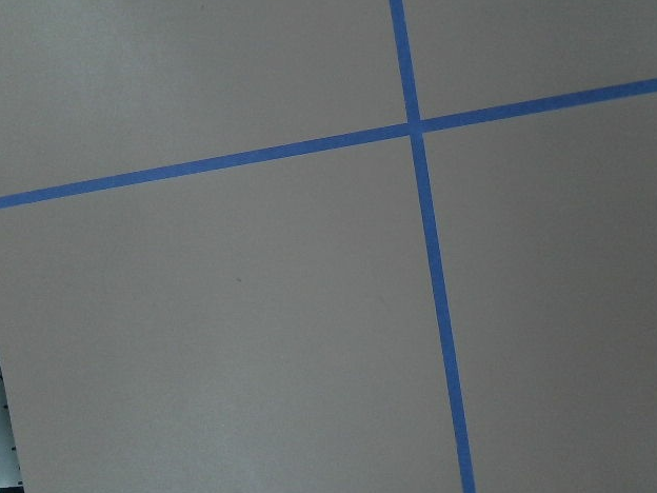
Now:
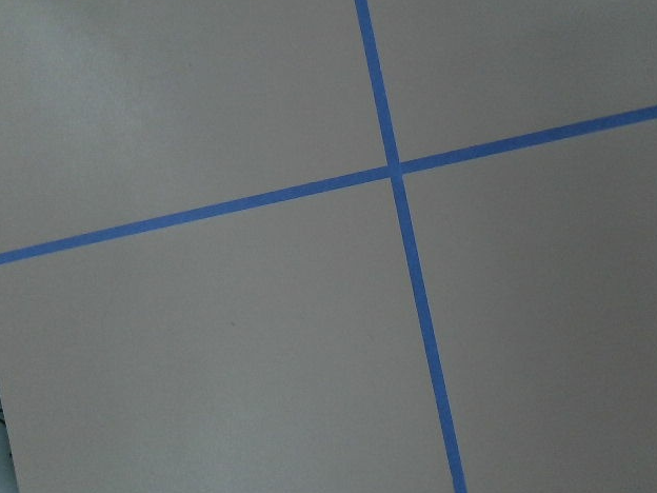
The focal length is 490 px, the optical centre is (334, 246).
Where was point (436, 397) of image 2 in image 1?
[445, 363]
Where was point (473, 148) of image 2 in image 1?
[498, 107]
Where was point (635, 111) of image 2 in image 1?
out of view
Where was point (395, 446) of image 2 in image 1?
[400, 410]
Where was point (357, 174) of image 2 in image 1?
[375, 130]
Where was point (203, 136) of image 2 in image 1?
[215, 83]
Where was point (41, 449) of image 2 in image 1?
[37, 401]
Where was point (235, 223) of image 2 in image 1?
[245, 177]
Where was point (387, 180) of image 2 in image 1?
[407, 138]
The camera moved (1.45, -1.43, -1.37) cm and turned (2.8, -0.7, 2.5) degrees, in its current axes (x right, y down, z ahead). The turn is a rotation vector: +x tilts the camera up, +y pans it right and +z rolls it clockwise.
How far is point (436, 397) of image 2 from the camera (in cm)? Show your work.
Same point in image 1: (445, 363)
Lens distortion: small
With the camera's turn undone = (445, 363) rotated by (-2.8, 0.7, -2.5) degrees = (458, 384)
Parallax in x = 458 - 436 = 22 px
Pixels from centre = 458 - 334 = 124 px
Depth = (focal length * move right - pixels from centre * move ahead) / parallax = (490 * 1.45 - 124 * (-1.37)) / 22 = (710.5 - (-169.88)) / 22 = 880.38 / 22 = 40.0 cm
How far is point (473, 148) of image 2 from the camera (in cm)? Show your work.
Same point in image 1: (498, 107)
Lens distortion: small
With the camera's turn undone = (498, 107) rotated by (-2.8, 0.7, -2.5) degrees = (497, 125)
Parallax in x = 497 - 473 = 24 px
Pixels from centre = 497 - 334 = 163 px
Depth = (focal length * move right - pixels from centre * move ahead) / parallax = (490 * 1.45 - 163 * (-1.37)) / 24 = (710.5 - (-223.31)) / 24 = 933.81 / 24 = 38.9 cm
